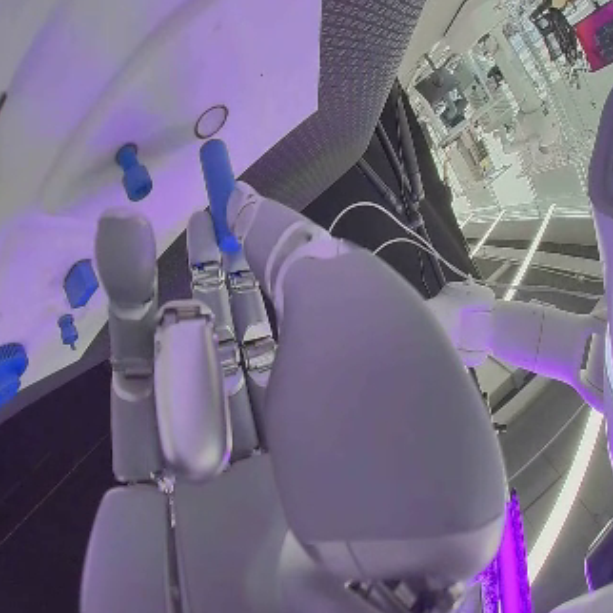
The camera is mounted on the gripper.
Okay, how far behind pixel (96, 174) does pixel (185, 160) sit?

About 4.8 cm.

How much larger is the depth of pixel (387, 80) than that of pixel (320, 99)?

Looks like 3.9 cm.

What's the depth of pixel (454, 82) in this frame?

It's roughly 204.5 cm from the lens.

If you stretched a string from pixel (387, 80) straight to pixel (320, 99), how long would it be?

approx 10.6 cm

